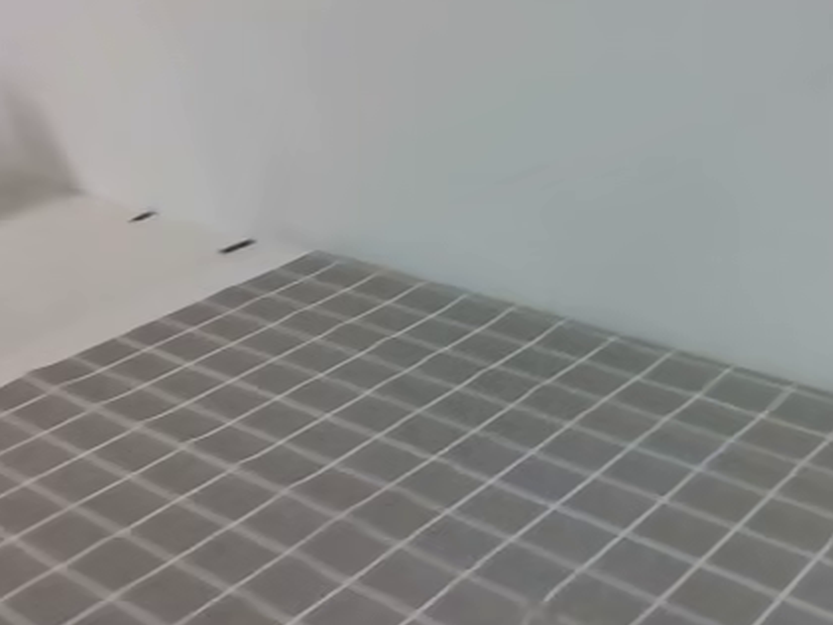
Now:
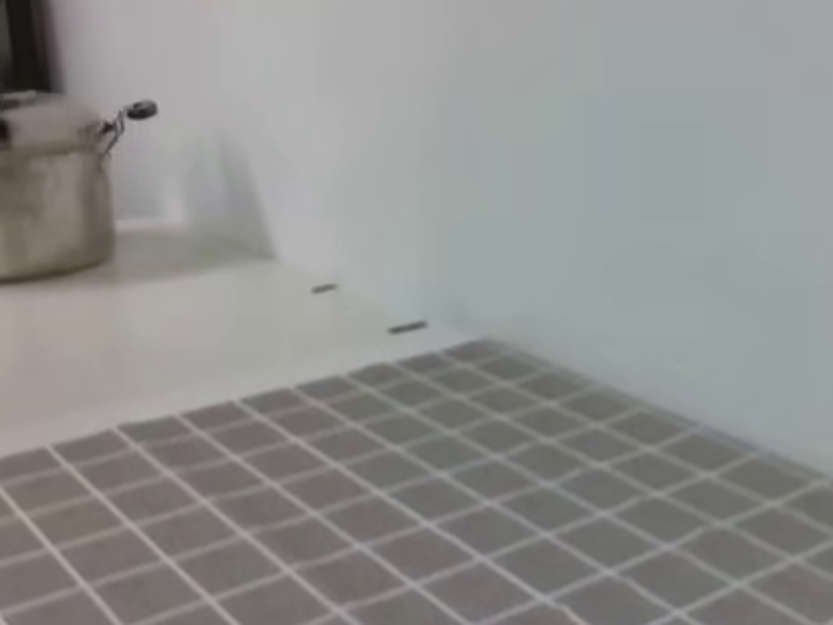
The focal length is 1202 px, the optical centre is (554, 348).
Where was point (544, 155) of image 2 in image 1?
[347, 92]
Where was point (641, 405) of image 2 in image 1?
[460, 292]
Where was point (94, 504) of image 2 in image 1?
[39, 443]
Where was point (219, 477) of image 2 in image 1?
[134, 404]
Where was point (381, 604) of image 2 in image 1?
[311, 481]
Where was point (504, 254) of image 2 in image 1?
[320, 177]
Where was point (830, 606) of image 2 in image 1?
[633, 427]
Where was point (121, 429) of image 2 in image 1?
[27, 376]
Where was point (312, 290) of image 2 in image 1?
[129, 220]
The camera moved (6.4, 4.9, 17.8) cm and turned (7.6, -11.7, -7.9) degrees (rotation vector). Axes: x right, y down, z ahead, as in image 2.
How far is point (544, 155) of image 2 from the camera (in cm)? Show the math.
In image 1: (347, 92)
Lens distortion: small
Corrected for the turn = (347, 92) rotated by (-7.6, 11.7, 7.9) degrees = (621, 249)
Disparity in y = 249 − 155 = 94 px
Pixels from centre = 249 − 348 = -99 px
Depth = (focal length × move down − pixels from centre × move ahead) ÷ disparity = (1202 × 4.9 − (-99) × 17.8) ÷ 94 = (5889.8 − (-1762.2)) ÷ 94 = 7652 ÷ 94 = 81.4 cm
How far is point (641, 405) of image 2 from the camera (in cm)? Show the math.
In image 1: (460, 292)
Lens distortion: small
Corrected for the turn = (460, 292) rotated by (-7.6, 11.7, 7.9) degrees = (704, 456)
Disparity in x = 704 − 641 = 63 px
Pixels from centre = 704 − 554 = 150 px
Depth = (focal length × move right − pixels from centre × move ahead) ÷ disparity = (1202 × 6.4 − 150 × 17.8) ÷ 63 = (7692.8 − 2670) ÷ 63 = 5022.8 ÷ 63 = 79.7 cm
